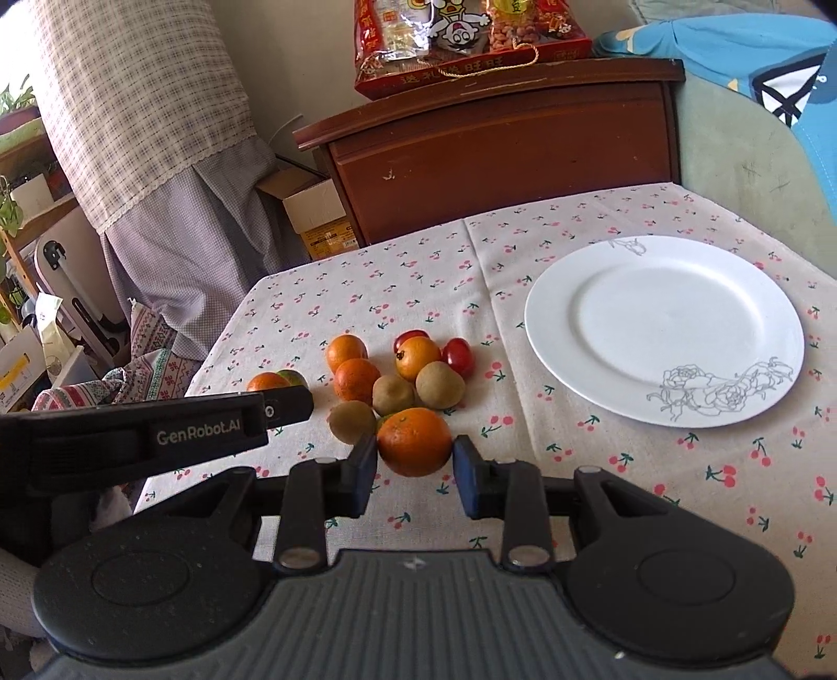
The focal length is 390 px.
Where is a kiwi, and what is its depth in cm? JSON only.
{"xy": [440, 386], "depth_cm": 22.3}
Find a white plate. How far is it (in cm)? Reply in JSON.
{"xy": [660, 329], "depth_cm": 21.7}
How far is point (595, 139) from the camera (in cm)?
38.1
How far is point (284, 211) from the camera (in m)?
0.67
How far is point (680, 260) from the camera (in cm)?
25.4
